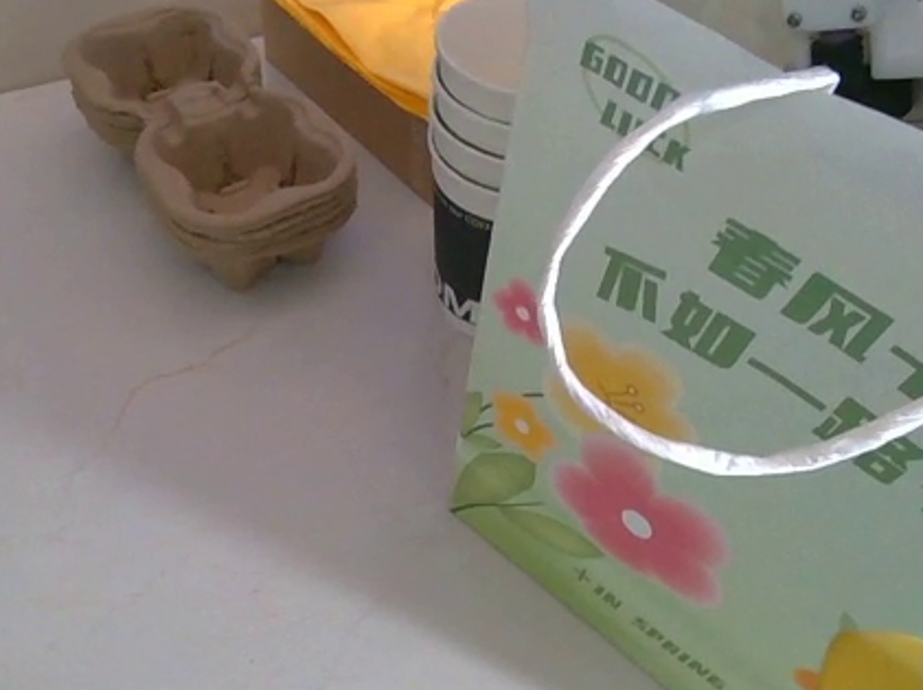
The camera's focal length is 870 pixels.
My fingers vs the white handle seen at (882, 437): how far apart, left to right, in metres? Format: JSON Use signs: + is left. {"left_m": -0.110}
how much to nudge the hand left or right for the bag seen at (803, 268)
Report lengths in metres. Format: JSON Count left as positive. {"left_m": -0.091}
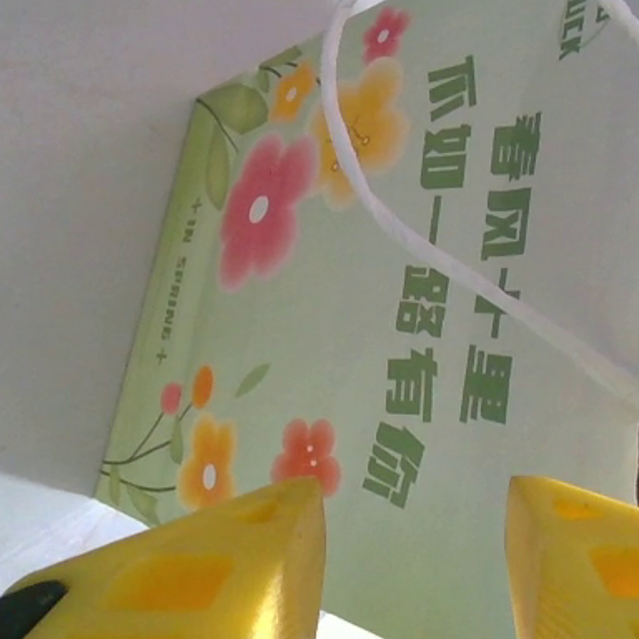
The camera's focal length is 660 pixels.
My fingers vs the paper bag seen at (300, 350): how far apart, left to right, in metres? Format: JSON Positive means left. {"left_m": 0.035}
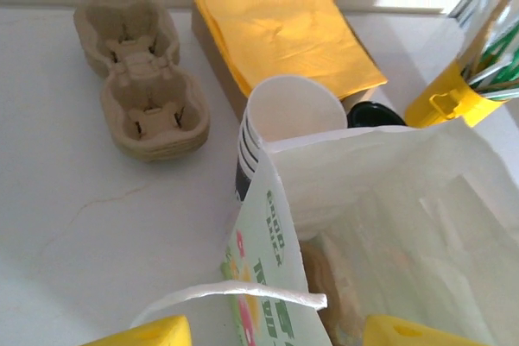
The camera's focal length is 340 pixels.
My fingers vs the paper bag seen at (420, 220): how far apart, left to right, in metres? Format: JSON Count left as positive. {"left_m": -0.095}
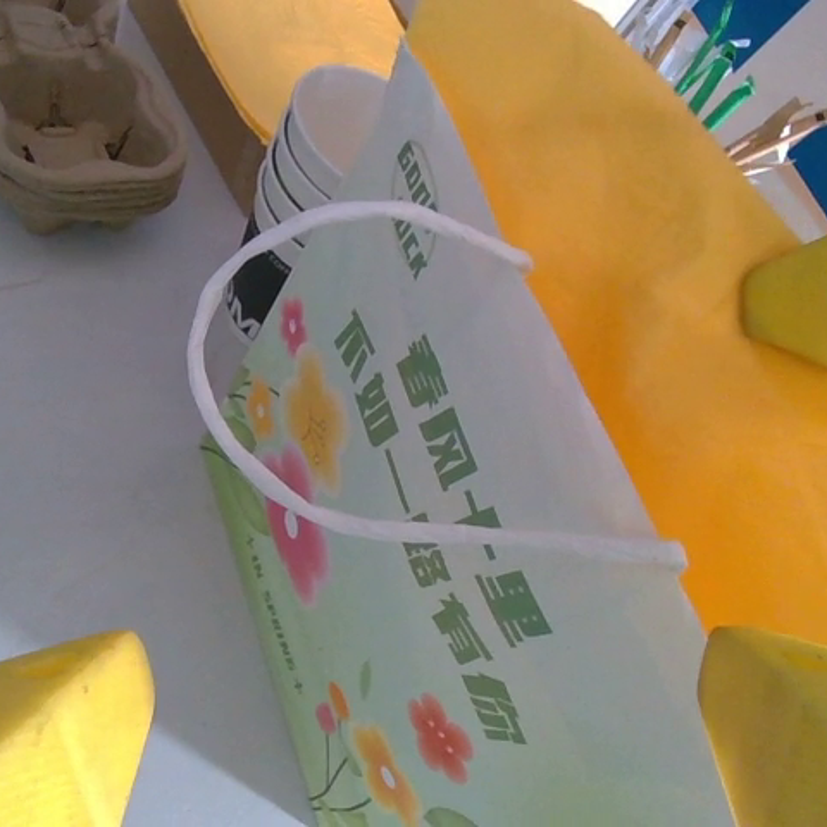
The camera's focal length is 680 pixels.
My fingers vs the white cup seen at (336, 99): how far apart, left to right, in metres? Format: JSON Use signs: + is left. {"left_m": 0.040}
